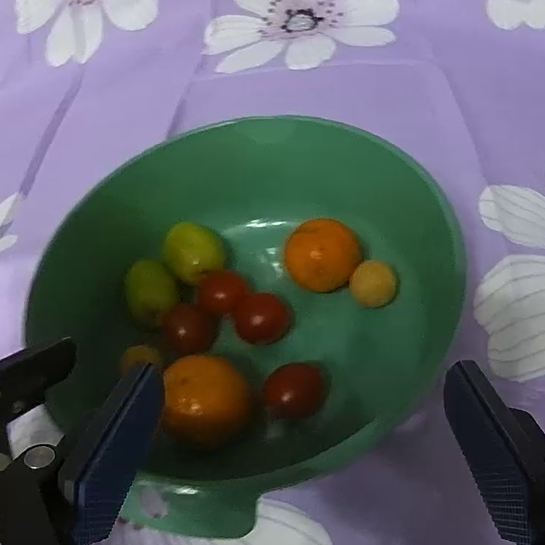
- If crop_x is updated from the small yellow fruit at (x=372, y=281)'s center x to the tomato at (x=259, y=317)'s center x, does the crop move toward the right or left?
- left
- Which way would a fan aimed from the tomato at (x=259, y=317) at the small yellow fruit at (x=372, y=281) push the air, left or right as seen by the camera?
- right
